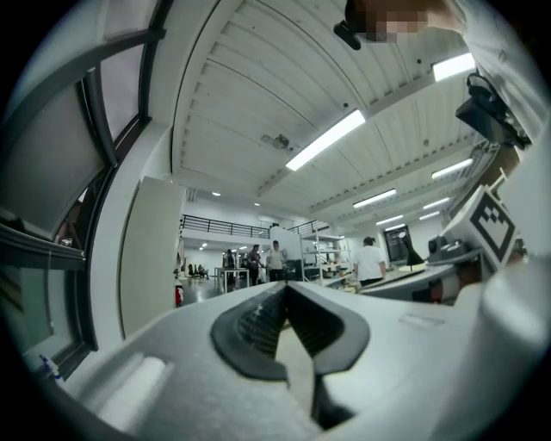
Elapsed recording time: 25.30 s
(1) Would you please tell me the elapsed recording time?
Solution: 25.30 s
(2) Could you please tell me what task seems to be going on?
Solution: The gripper is held near a pale surface, but the exact task isn't clear.
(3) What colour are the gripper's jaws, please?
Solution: The gripper's jaws are black.
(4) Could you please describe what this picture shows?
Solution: A fisheye view from a gripper shows its dark jaws over a pale surface, with a large bright room, long ceiling lights, windows on the left and several people in the background.
(5) Is the ceiling at (x=258, y=102) at less than 0.5 m from the camera?
Solution: No.
